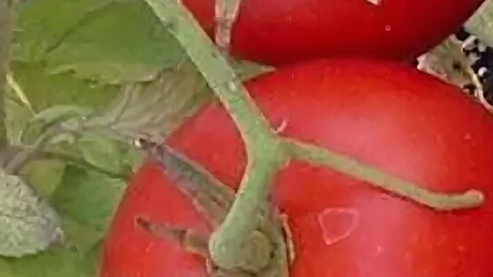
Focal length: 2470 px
> distance the tomato stem at (383, 179) and the surface at (291, 212)
I need it in meters.
About 0.018 m
> Estimate depth: the surface at (275, 158). I need it in meters.
About 0.342 m
> Estimate the camera's range to the surface at (291, 212). I need it in meters.
About 0.365 m
> Depth to the tomato stem at (383, 179), please. I need it in meters.
About 0.354 m
> What distance is there between the surface at (275, 158) and the surface at (346, 54), in meters?
About 0.043 m
> Along the viewing direction, how far away is the surface at (354, 107), in meters?
About 0.369 m
> How far is the surface at (346, 54) from where the picture was taken, in meters?
About 0.381 m
